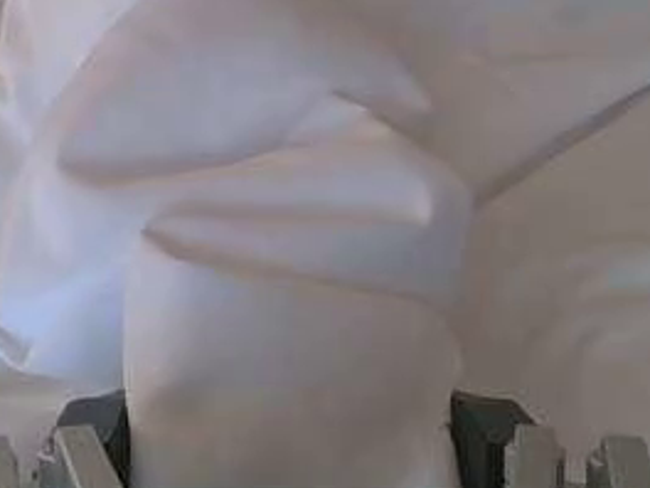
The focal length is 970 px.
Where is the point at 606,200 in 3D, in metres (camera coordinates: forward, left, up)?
(0.346, -0.098, 0.016)

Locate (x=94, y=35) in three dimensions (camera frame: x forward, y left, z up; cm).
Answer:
(31.9, 7.8, 7.1)

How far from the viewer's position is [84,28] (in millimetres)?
328

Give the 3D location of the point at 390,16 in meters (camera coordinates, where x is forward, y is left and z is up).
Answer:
(0.491, -0.033, 0.116)

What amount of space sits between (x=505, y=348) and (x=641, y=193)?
0.093 meters

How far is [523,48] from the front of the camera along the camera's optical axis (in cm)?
47.1

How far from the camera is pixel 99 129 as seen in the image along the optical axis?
10.34 inches

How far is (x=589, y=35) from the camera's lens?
478mm

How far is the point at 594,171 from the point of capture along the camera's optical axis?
0.379m

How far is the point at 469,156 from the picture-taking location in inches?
16.65

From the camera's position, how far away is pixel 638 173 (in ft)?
1.191

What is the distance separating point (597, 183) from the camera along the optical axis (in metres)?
0.363

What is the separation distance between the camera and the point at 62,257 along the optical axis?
25.8 centimetres
